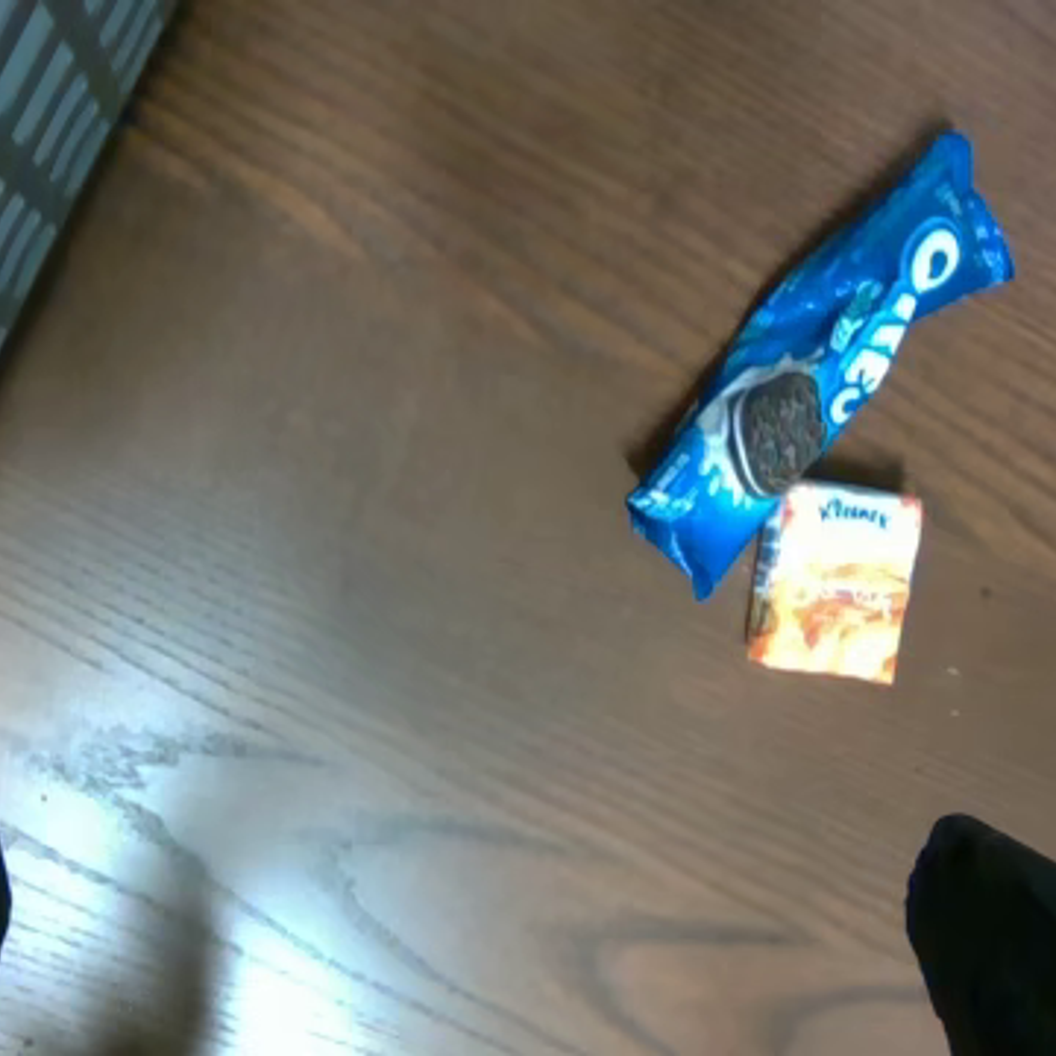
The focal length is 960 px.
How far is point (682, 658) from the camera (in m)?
0.386
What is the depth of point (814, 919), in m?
0.403
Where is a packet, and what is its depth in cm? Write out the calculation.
Position in the image: (919, 253)
Edge pixels: (648, 539), (974, 197)
Size in the image = √((974 - 648)² + (539 - 197)²) = 472 px
Physical size ≈ 17.5 cm
Distance = focal length · physical size / size in the image = 960 · 17.5 / 472 = 35.6 cm
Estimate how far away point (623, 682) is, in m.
0.384
